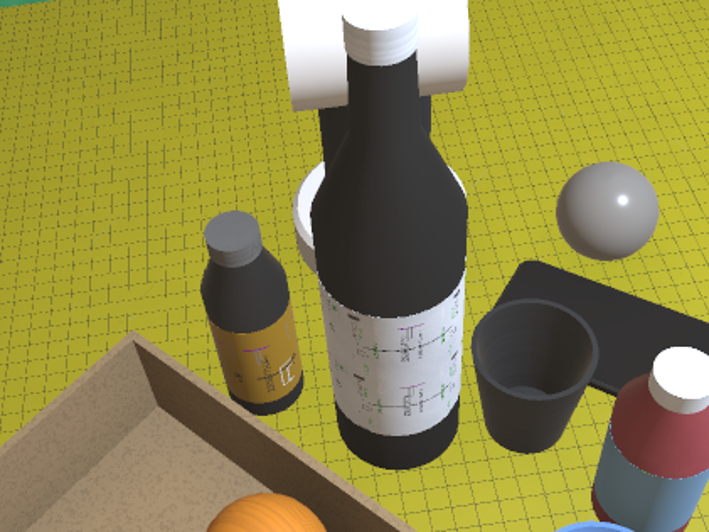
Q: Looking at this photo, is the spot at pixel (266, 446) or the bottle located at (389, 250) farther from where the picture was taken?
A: The spot at pixel (266, 446).
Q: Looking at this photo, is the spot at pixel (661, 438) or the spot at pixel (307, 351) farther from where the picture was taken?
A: The spot at pixel (307, 351).
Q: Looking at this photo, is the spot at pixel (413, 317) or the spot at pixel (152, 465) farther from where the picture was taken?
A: The spot at pixel (152, 465).
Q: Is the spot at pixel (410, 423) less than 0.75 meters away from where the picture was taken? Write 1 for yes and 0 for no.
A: 1
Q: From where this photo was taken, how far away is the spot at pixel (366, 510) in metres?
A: 0.504 meters.
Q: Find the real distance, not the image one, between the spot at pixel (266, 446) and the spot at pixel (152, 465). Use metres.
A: 0.101 meters.
